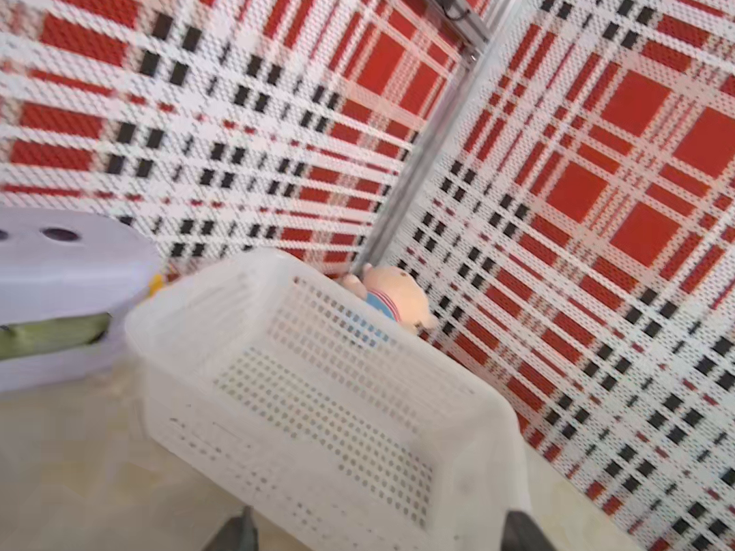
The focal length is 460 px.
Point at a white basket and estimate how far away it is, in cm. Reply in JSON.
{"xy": [302, 399], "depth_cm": 52.6}
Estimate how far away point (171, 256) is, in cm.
59.6
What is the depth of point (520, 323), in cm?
78.8
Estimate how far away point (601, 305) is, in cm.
72.1
